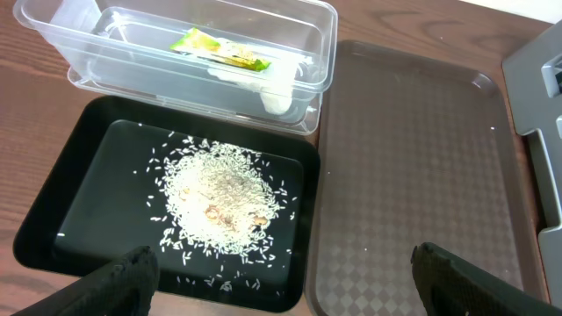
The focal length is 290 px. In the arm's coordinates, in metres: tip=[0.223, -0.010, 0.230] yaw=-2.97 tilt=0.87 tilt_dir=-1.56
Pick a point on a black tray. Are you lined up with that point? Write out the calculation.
Black tray: pixel (90, 207)
Going straight down, the gripper lands at: (241, 272)
Offset right in the picture: about -0.168 m
Offset up in the picture: about 0.064 m
Picture right, in the arm's axes = (cos(yaw), sin(yaw)) = (cos(-2.97), sin(-2.97)) = (-0.985, -0.171)
Picture up, in the arm's axes = (-sin(yaw), cos(yaw)) = (0.171, -0.985)
Move = offset right * picture right + offset up * picture up = -0.168 * (-0.985, -0.171) + 0.064 * (0.171, -0.985) = (0.176, -0.034) m
Goal = tip + move = (0.223, -0.010) + (0.176, -0.034) = (0.399, -0.044) m
Length of the move = sqrt(0.176^2 + (-0.034)^2) = 0.179 m
Lined up (within 0.02 m)? 0.179 >= 0.02, so no
